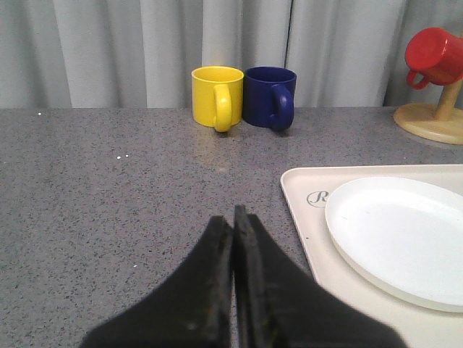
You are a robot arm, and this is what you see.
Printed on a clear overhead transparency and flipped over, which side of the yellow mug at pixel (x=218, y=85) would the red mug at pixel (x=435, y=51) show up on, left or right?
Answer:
left
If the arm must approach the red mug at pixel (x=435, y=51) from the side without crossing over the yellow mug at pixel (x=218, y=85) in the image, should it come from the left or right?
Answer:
right
